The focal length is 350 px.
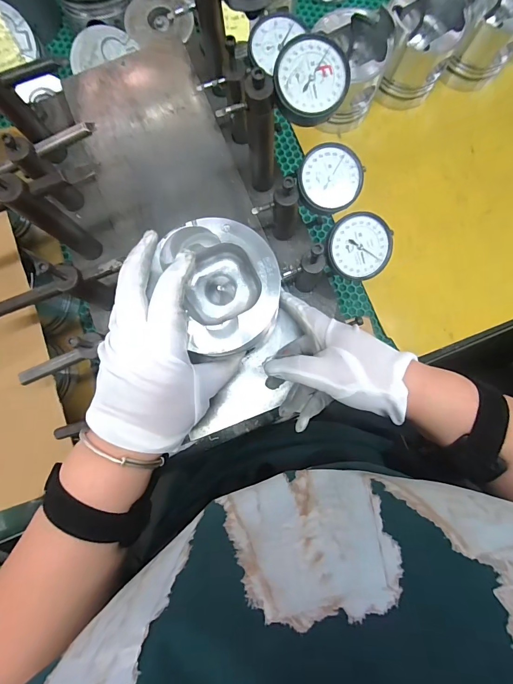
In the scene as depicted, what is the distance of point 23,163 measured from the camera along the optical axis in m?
0.307

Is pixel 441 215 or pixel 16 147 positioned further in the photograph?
pixel 441 215

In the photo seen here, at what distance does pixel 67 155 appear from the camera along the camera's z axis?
39.8 centimetres

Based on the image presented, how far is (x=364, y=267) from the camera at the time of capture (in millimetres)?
301

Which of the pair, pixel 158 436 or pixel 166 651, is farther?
pixel 158 436

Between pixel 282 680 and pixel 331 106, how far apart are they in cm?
32.5

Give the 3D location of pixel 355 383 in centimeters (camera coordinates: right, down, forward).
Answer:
(7.4, 3.1, 26.2)

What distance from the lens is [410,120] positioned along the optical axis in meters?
0.537

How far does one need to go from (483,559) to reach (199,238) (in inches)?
9.45

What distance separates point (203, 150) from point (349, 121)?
0.273m

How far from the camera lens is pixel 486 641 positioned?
0.368 ft

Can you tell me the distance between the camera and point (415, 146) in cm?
52.7

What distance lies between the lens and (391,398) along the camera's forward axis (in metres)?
0.258

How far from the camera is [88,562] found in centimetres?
23.6

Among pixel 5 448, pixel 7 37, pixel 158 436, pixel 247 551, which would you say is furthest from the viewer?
pixel 7 37

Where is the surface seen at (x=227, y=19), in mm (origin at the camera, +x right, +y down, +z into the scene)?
(-30, -336, 366)

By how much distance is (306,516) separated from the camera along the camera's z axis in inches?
6.63

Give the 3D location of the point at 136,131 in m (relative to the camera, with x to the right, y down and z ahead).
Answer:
(-0.133, -0.233, 0.390)

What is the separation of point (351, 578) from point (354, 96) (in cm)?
54.6

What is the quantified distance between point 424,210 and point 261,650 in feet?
1.771

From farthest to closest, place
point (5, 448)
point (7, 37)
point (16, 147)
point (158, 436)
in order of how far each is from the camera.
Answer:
1. point (7, 37)
2. point (5, 448)
3. point (16, 147)
4. point (158, 436)

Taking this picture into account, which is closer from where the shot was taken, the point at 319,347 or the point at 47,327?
the point at 319,347

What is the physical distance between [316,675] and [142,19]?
649 millimetres
